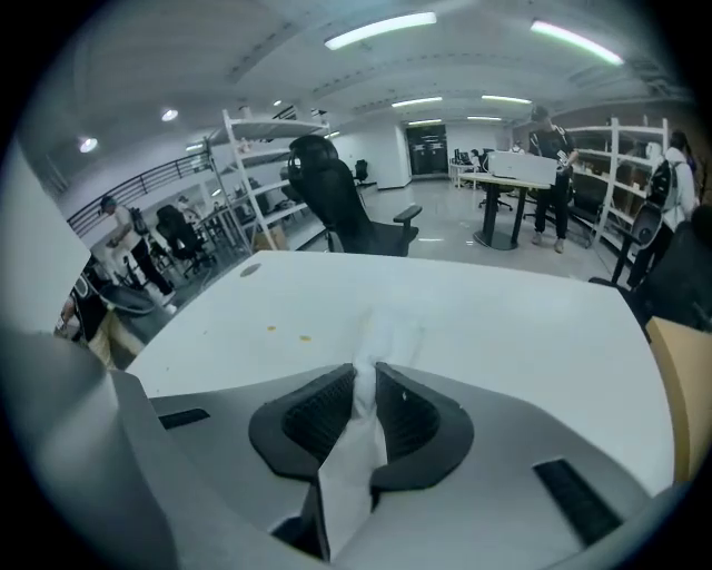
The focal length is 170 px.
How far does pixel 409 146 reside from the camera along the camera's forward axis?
4.886 metres

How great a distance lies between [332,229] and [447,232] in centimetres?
185.2

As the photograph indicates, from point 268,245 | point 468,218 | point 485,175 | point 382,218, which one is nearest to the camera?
point 485,175

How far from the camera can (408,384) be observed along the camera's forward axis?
7.8 centimetres

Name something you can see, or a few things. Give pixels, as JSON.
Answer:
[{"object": "white tissue", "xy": [385, 331]}]

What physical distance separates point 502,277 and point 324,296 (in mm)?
245

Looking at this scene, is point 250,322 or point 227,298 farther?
point 227,298

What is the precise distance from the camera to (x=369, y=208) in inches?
152.22

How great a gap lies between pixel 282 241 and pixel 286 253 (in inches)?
71.55

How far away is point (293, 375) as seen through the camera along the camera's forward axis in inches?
5.54

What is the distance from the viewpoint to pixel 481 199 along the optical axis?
10.225 feet

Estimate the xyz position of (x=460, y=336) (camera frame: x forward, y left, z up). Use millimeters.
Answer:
(141, -90, -49)

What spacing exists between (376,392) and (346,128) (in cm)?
690.0

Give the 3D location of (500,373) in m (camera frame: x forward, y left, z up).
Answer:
(0.105, -0.111, -0.073)

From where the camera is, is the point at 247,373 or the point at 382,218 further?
the point at 382,218

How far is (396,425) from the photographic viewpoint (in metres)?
0.077

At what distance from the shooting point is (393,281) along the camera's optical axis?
227mm

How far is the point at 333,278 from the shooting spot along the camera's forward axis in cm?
25.9
